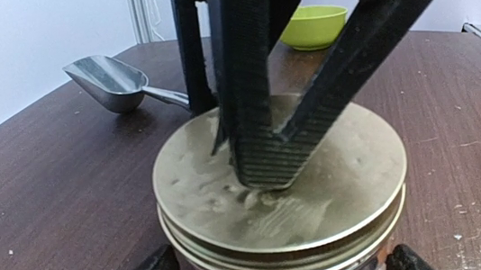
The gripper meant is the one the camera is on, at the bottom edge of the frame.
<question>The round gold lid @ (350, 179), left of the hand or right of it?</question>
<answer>Right</answer>
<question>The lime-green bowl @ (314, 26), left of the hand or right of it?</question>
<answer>Right</answer>
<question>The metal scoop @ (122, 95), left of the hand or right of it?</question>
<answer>Left</answer>
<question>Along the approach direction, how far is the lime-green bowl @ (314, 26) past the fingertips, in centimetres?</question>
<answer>Around 33.8 centimetres</answer>
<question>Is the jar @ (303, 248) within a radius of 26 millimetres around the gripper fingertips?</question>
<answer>Nope</answer>
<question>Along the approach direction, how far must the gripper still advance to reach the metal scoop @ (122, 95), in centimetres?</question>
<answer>Around 18.9 centimetres</answer>
